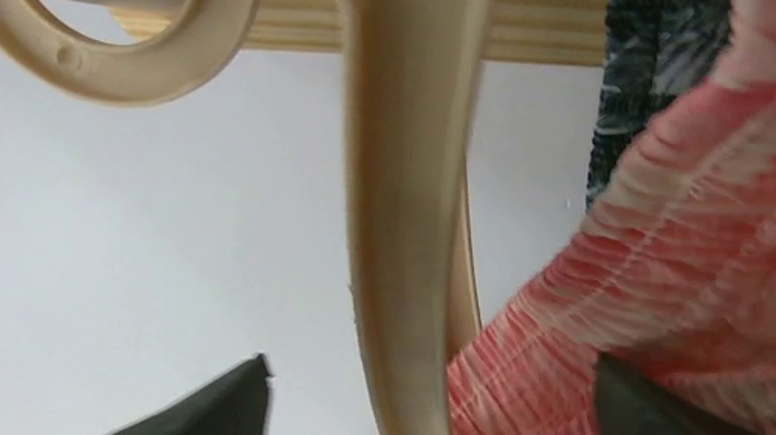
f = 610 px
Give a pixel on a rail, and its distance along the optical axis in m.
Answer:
(552, 31), 0.21 m
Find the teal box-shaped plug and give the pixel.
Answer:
No teal box-shaped plug in view, so I can't say.
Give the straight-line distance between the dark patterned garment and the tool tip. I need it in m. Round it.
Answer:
approx 0.09 m
